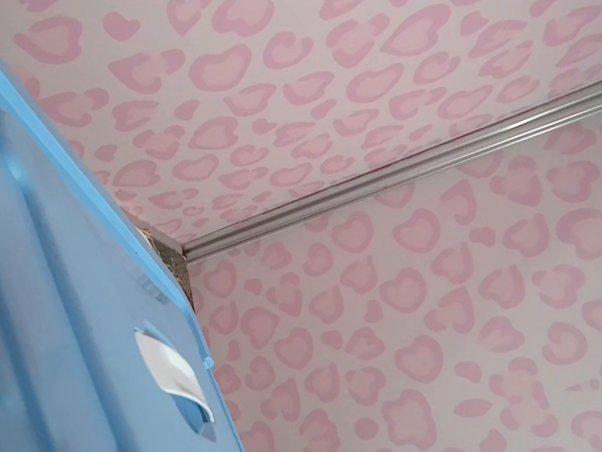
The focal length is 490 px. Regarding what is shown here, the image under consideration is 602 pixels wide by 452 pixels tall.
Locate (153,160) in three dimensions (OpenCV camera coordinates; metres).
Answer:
(-0.213, -0.088, 0.688)

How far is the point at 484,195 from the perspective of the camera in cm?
90.9

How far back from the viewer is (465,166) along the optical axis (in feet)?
3.04

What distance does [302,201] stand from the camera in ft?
3.11

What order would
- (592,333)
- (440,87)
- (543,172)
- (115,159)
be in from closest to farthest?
(115,159) < (440,87) < (592,333) < (543,172)

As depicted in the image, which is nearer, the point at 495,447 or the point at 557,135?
the point at 495,447

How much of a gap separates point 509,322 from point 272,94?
0.50 metres

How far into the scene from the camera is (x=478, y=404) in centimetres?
82.9

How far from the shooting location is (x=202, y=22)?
1.679 ft

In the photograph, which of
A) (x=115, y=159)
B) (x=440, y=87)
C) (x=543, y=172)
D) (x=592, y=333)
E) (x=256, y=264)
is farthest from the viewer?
(x=256, y=264)

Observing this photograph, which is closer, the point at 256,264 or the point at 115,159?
the point at 115,159

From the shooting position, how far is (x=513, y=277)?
0.87 meters

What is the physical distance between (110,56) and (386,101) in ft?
1.30

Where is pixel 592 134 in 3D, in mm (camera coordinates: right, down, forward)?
(423, -121, 901)

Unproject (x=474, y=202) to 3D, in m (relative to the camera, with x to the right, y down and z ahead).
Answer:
(0.267, -0.029, 0.910)

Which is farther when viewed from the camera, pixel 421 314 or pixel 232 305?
pixel 232 305

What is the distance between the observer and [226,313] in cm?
95.5

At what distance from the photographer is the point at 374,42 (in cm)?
63.8

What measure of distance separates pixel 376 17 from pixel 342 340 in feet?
1.63

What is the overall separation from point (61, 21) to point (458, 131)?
651 millimetres

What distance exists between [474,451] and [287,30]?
2.100ft

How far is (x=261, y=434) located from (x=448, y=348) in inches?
13.57

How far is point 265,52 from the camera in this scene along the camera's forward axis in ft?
1.92
